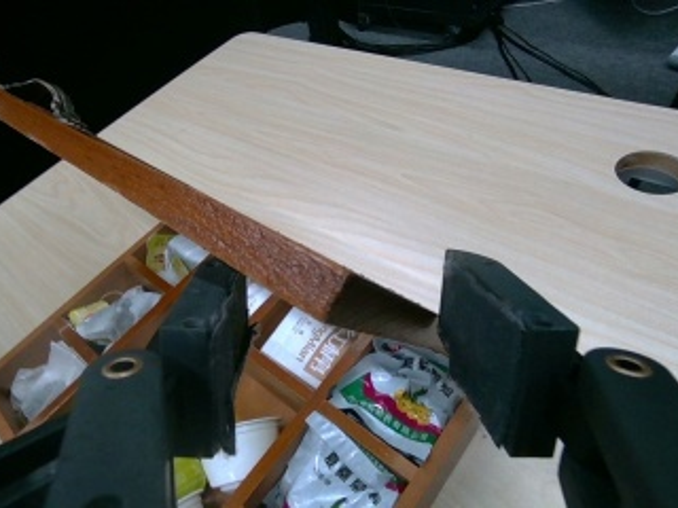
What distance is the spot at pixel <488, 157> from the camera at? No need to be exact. ~410 millimeters.
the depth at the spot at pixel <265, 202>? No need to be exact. ~418 millimeters.
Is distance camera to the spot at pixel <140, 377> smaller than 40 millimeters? No.
